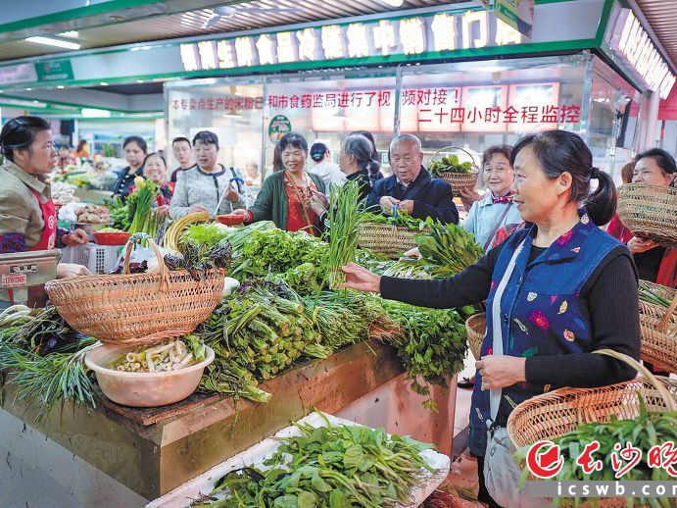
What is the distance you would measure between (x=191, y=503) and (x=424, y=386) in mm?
1515

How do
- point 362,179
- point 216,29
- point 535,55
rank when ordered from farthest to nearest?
point 216,29 → point 535,55 → point 362,179

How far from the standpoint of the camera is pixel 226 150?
28.7 feet

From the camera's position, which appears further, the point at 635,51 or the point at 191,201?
the point at 635,51

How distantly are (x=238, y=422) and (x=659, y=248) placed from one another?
114 inches

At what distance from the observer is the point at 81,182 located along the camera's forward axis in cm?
963

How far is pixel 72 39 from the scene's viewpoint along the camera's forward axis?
9487 mm

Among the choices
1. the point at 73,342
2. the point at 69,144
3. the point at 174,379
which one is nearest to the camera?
the point at 174,379

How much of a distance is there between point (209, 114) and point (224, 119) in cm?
41

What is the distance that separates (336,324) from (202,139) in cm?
359

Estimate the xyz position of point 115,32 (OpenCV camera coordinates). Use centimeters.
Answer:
(-359, -355, 867)

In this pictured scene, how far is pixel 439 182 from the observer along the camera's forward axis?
4076mm

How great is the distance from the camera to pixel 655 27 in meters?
6.70

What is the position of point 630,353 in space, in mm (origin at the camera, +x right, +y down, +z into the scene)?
(916, 312, 1669)

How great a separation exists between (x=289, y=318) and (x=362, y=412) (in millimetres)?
740

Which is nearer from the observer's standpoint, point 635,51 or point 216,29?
point 635,51

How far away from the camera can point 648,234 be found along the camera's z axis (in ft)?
9.30

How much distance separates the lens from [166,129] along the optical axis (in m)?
9.39

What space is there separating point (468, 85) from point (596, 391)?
202 inches

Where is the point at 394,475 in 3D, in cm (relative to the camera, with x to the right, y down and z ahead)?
(18, 69, 168)

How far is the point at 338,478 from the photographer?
1603mm

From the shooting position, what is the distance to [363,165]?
4802 millimetres

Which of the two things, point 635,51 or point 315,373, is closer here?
point 315,373
